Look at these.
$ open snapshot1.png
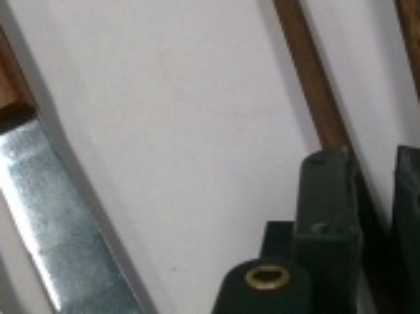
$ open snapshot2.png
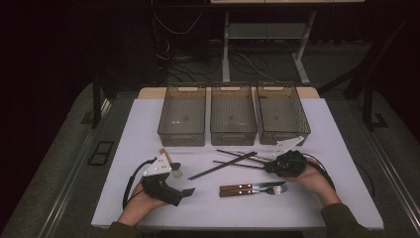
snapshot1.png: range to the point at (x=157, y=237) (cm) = 12
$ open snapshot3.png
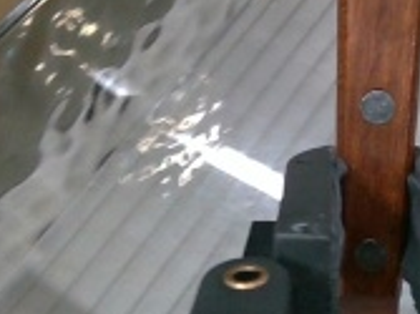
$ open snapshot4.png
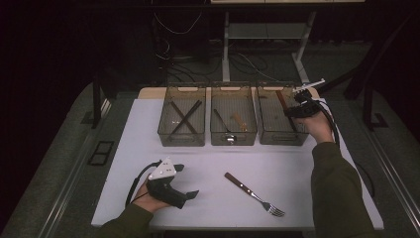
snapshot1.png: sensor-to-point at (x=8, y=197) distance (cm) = 12
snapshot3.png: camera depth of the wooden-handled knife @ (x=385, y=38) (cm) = 8
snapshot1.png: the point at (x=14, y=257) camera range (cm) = 12
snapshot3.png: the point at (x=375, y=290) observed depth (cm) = 9
